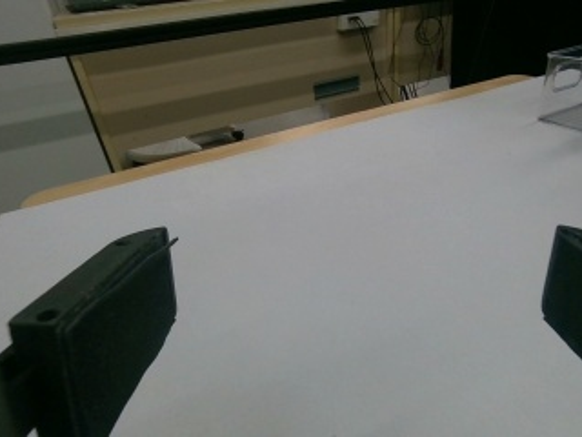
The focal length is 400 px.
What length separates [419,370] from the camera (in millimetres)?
186

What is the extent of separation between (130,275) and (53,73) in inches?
55.07

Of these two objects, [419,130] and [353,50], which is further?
[353,50]

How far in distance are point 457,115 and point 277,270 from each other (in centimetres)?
35.7

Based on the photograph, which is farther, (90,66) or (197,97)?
(197,97)

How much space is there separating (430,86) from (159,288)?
1907mm

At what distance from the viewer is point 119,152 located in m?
1.414

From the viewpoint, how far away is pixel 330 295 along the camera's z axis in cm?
23.9

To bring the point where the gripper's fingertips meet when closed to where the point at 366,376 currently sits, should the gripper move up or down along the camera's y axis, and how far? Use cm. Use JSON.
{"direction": "down", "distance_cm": 6.9}

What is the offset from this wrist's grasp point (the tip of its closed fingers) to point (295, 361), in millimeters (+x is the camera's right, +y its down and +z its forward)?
(-15, 66, 89)

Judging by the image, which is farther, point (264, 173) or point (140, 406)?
point (264, 173)

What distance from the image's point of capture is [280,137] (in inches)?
21.20

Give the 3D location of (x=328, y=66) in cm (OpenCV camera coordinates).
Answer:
(15.0, -60.4, 155.5)

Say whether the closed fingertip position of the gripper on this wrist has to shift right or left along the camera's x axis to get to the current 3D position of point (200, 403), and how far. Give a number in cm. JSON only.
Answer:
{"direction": "left", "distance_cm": 5.9}

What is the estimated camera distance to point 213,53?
4.503ft

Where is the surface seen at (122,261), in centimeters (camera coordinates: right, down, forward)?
(-3.2, 0.8, 7.6)

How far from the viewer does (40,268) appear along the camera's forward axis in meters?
0.302

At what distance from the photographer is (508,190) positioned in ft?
1.047

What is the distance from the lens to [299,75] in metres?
1.528

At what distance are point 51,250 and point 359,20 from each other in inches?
58.10

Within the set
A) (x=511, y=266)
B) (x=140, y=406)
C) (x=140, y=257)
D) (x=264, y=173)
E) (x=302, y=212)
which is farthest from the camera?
(x=264, y=173)

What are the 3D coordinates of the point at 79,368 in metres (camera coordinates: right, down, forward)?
(-0.032, 0.023, 0.061)

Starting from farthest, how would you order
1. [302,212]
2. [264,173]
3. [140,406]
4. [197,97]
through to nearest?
[197,97]
[264,173]
[302,212]
[140,406]

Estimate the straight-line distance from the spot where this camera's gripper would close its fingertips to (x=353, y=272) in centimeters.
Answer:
14.8

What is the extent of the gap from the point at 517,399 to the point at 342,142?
332mm

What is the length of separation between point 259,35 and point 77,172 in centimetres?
77.9

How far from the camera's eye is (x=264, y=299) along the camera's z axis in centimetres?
24.4
